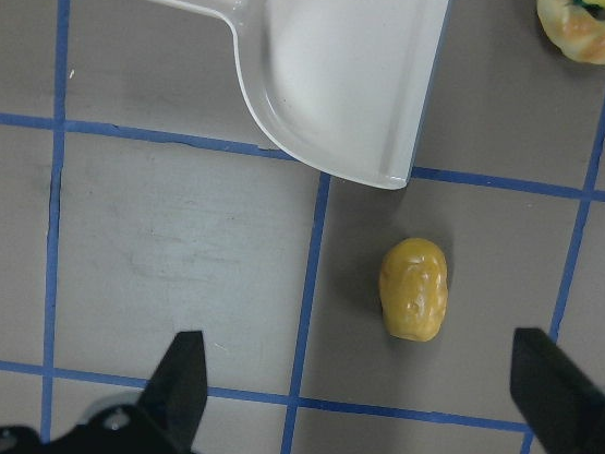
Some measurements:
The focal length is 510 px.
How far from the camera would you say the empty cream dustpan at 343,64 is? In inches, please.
It's about 16.7 in away.
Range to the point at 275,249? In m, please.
The point at 275,249 sits about 0.464 m away.
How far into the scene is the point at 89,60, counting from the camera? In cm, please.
43.4 cm, roughly.
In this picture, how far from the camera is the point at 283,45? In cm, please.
About 42.2 cm from the camera.
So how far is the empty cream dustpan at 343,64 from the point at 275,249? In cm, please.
It comes to 17.1 cm.
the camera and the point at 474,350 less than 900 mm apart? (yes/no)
yes
